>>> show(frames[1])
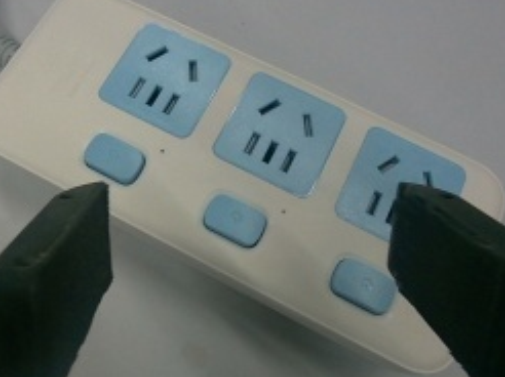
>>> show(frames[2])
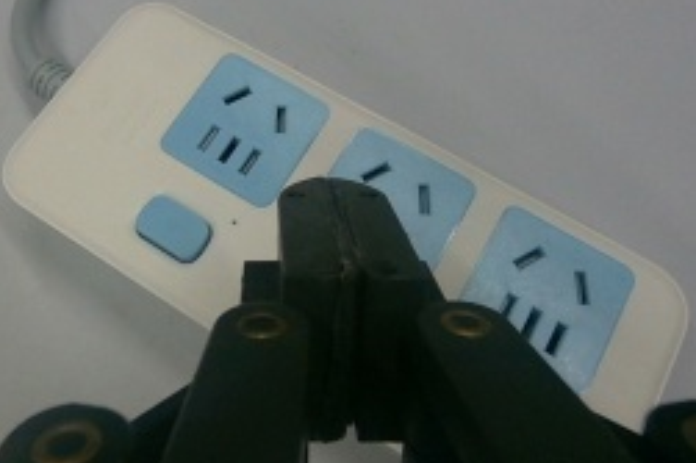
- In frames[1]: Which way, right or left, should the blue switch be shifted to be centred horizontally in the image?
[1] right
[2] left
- 2
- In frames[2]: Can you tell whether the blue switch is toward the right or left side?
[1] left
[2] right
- 1
